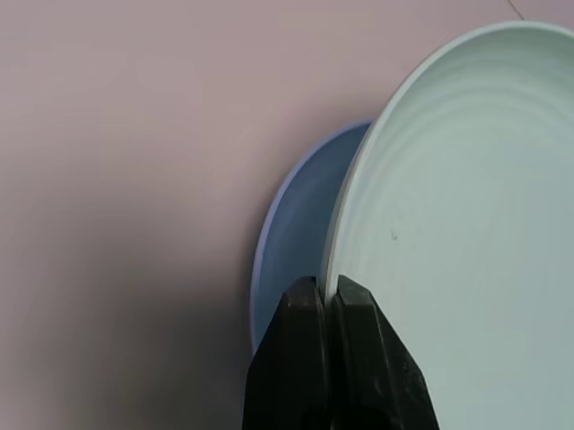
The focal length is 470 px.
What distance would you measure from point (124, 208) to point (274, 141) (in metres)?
0.08

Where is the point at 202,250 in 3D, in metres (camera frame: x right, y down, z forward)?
(-0.034, 0.015, 0.189)

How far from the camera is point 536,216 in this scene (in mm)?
177

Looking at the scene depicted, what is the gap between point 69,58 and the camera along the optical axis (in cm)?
19.4

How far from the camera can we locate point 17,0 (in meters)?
0.19

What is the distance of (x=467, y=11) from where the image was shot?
35.0 cm

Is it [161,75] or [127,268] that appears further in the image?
[161,75]

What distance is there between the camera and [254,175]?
0.21 m

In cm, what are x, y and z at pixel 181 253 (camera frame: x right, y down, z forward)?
(-4.2, 1.5, 18.5)

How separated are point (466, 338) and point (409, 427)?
9.8cm

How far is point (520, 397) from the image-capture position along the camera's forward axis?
164mm

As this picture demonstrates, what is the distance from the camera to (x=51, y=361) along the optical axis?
15.1 cm

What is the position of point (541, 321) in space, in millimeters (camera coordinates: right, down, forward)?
(96, 40, 174)

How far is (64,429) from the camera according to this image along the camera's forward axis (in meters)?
0.15

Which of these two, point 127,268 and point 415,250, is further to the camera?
point 127,268

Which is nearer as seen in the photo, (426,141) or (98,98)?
(426,141)

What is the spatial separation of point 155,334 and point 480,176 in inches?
5.13

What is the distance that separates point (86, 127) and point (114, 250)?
53 mm

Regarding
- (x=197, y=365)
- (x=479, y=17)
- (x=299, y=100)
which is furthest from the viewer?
(x=479, y=17)

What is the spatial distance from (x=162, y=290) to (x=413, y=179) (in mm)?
100

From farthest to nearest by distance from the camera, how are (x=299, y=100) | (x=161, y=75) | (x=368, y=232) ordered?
(x=299, y=100), (x=161, y=75), (x=368, y=232)

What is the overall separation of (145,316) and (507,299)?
13.3 centimetres

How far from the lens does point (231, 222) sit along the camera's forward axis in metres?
0.20
